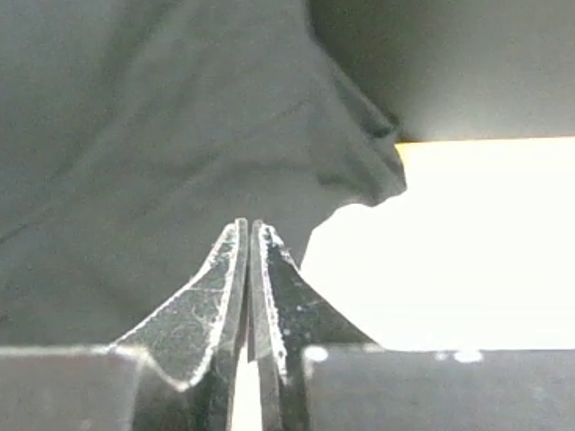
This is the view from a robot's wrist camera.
The camera sees point (499,270) at a depth of 0.557 m.
Out of point (210,154) and point (441,268), closest to the camera is point (210,154).
In camera coordinates, point (184,259) has a depth of 0.314 m.
Point (176,3) has a depth from the camera of 0.277 m.
Between point (321,165) and point (444,187), the object deeper in the scene is point (444,187).
Between point (210,154) and point (176,3), the distance is 0.078 m.
